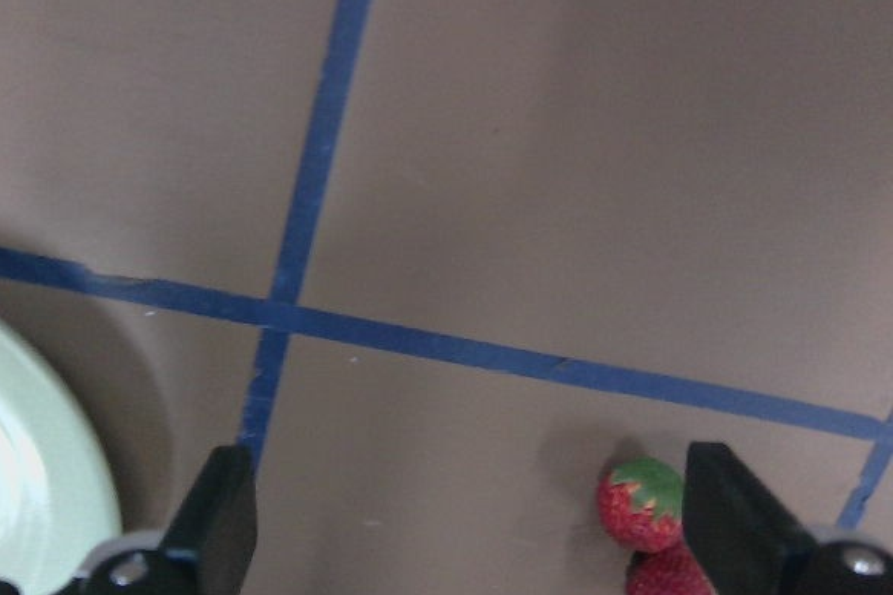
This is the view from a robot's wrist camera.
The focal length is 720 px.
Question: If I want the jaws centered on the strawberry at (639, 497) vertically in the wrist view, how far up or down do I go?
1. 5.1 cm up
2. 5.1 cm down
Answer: 2

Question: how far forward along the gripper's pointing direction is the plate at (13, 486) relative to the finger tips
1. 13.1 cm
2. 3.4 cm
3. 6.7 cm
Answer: 3

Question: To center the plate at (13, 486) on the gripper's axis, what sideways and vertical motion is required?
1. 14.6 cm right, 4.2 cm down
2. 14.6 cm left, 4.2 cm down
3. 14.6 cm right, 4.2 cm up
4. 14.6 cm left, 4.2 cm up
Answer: 2

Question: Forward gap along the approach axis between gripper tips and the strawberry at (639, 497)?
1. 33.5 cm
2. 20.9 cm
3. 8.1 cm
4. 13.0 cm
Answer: 3

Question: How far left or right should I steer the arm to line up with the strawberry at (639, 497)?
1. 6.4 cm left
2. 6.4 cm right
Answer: 2

